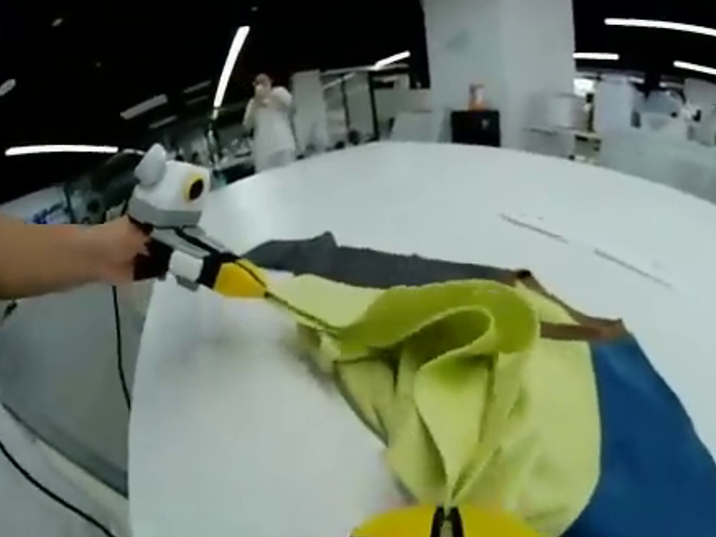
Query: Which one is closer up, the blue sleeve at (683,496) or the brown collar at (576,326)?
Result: The blue sleeve.
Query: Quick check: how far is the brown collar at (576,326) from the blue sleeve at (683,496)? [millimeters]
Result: 168 millimetres.
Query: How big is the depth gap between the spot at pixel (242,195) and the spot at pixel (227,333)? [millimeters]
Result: 864 millimetres.
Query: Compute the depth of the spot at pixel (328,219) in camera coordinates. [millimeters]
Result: 662 millimetres.
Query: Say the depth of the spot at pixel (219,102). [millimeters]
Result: 5010 millimetres.
